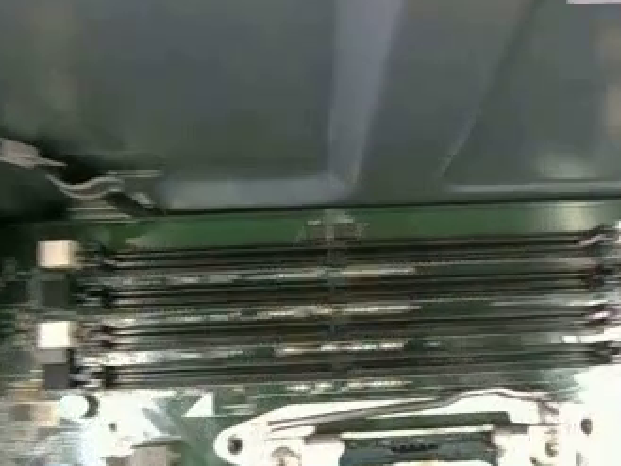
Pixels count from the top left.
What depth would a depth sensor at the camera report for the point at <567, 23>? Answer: 118 millimetres
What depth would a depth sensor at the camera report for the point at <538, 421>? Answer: 193 millimetres
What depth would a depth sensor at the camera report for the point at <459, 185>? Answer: 202 millimetres
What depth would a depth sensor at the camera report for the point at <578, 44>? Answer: 125 millimetres
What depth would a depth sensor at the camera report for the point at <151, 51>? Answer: 130 millimetres
